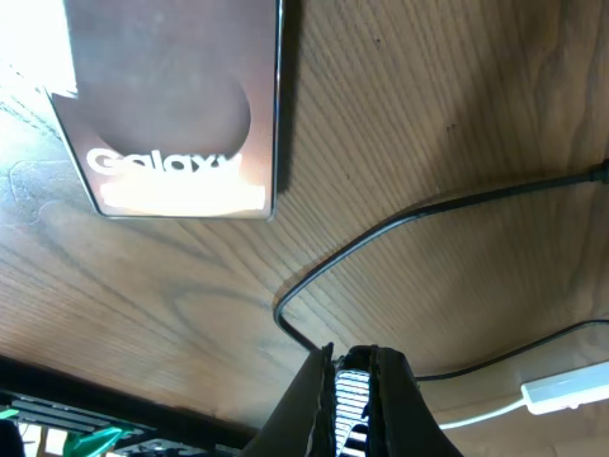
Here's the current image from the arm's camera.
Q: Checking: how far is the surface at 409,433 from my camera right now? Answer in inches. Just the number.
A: 2.5
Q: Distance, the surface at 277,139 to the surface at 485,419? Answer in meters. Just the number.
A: 0.552
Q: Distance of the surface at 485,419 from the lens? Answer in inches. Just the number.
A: 21.7
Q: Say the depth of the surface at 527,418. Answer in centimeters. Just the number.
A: 56.4
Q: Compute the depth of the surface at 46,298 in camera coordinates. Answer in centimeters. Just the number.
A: 26.8
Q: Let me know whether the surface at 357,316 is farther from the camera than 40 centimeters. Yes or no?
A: No
